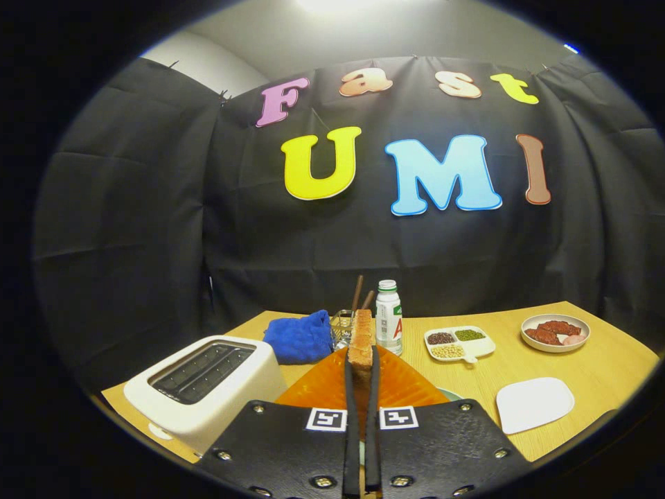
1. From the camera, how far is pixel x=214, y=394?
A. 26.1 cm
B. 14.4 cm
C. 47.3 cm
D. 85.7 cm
B.
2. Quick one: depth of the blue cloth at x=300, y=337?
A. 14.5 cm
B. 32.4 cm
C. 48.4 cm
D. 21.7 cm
C.
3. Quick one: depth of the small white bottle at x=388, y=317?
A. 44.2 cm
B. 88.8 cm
A.
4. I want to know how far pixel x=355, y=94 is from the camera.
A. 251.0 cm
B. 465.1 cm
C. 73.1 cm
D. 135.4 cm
C.
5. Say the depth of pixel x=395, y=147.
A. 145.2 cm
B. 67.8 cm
B.
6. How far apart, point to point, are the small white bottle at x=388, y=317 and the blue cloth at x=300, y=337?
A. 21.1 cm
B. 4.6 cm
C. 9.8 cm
A.
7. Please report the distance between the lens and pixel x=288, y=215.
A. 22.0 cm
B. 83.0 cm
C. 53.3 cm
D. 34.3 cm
B.
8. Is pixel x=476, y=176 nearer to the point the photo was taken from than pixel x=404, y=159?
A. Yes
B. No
A.
